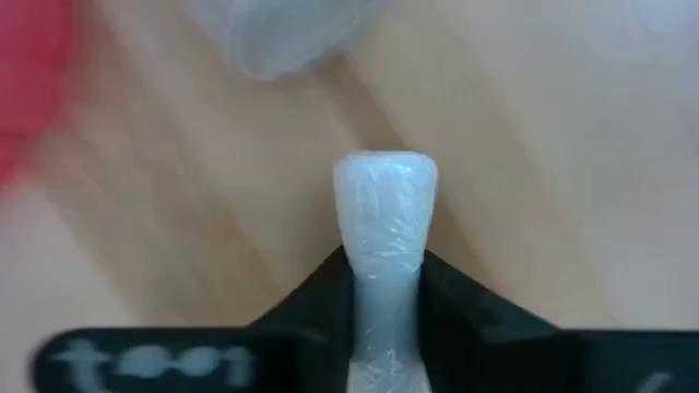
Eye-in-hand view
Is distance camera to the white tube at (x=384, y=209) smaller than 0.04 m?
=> No
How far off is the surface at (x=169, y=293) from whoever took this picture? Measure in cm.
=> 12.5 cm from the camera.
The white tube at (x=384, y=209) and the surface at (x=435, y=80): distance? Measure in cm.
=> I'd say 5.5 cm.
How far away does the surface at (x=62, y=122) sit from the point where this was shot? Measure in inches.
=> It's about 4.8 in away.
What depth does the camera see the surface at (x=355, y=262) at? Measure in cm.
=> Maybe 8.6 cm.
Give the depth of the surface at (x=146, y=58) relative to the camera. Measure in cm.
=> Estimated at 11.9 cm.
